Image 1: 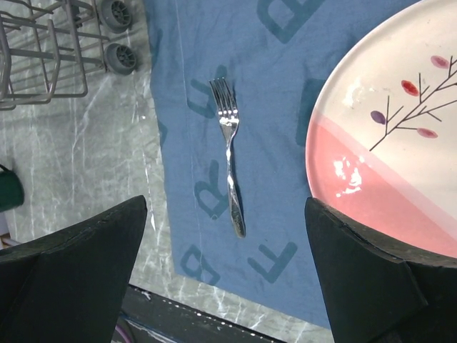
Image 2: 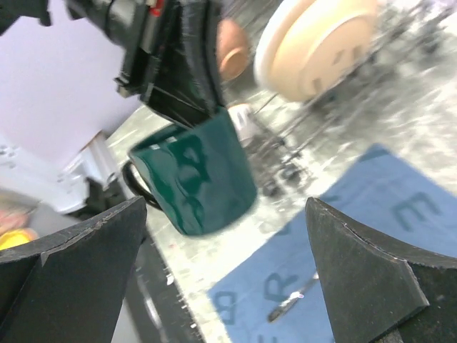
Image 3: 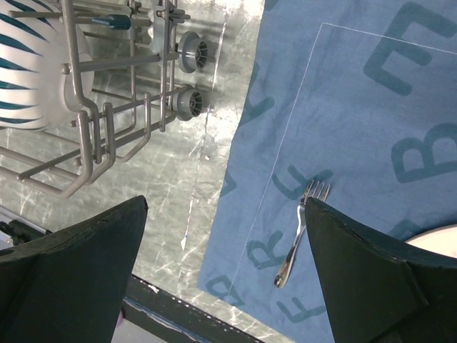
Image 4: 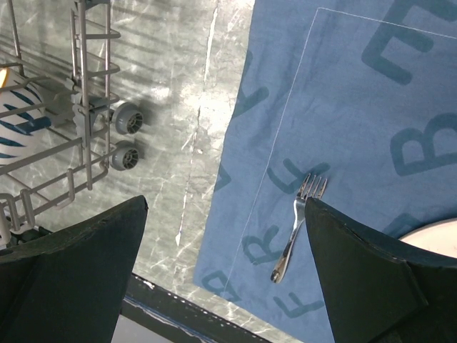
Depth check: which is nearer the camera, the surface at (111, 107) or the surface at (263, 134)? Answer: The surface at (263, 134) is closest.
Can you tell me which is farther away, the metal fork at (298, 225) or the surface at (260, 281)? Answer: The surface at (260, 281) is farther.
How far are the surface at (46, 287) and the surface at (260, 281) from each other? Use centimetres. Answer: Close to 31.3 cm.
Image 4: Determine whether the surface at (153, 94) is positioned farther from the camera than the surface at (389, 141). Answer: Yes.
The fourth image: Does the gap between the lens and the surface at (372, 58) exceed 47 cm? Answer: No.
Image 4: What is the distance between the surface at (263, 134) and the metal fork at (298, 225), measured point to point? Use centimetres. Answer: Looks like 10.6 cm.
